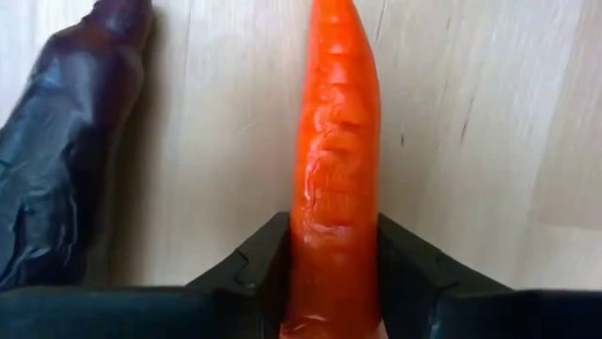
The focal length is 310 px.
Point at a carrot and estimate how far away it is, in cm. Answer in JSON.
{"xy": [333, 307], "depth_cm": 8.1}
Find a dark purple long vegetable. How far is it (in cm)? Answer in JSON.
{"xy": [59, 132], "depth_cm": 7.9}
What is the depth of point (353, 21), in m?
0.091
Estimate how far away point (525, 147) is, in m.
0.118
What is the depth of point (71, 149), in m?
0.079
